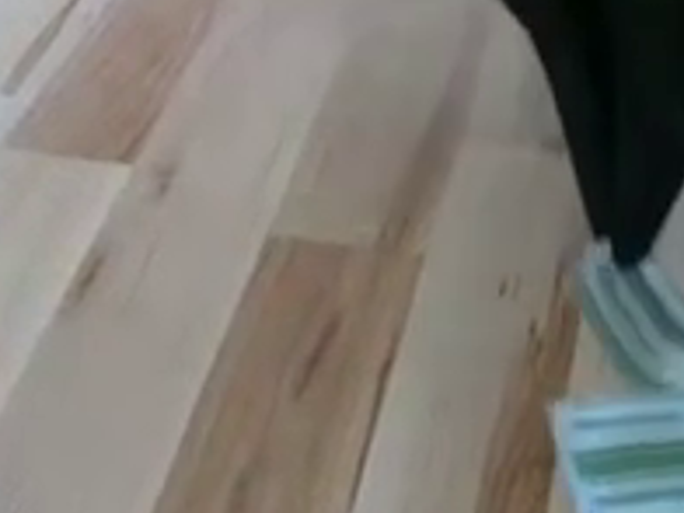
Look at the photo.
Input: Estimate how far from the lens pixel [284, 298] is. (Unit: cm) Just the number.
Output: 30.6
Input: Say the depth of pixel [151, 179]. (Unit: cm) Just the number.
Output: 34.1
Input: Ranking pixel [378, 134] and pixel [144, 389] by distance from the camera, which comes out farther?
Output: pixel [378, 134]
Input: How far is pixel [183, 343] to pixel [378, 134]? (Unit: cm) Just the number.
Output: 9.1
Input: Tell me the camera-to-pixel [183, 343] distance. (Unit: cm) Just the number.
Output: 29.8
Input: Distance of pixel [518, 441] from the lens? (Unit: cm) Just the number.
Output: 26.7
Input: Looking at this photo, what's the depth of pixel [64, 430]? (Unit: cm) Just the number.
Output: 28.3
